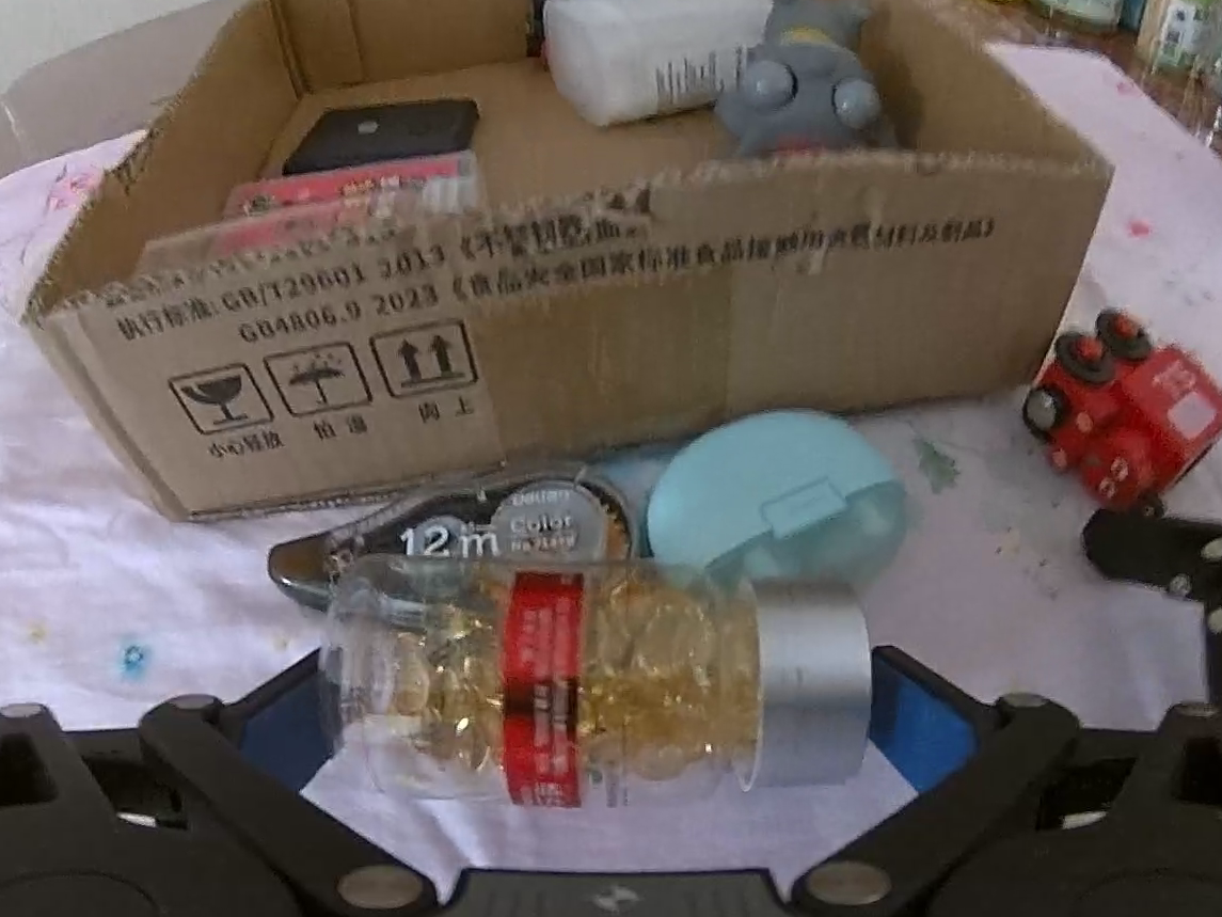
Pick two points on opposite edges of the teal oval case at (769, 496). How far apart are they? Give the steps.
Actual size ≈ 5.7 cm
Endpoints: (652, 493), (907, 501)
Size in the image = √((907 - 652)² + (501 - 493)²) = 255 px
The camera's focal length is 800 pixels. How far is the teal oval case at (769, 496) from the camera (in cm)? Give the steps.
Distance from the camera = focal length · actual size / size in the image = 800 · 5.7 / 255 = 17.9 cm
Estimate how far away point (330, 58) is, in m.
0.32
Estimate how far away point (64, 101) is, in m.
0.42
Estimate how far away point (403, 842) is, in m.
0.14
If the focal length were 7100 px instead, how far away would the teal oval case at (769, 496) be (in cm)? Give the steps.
Distance from the camera = focal length · actual size / size in the image = 7100 · 5.7 / 255 = 158.7 cm
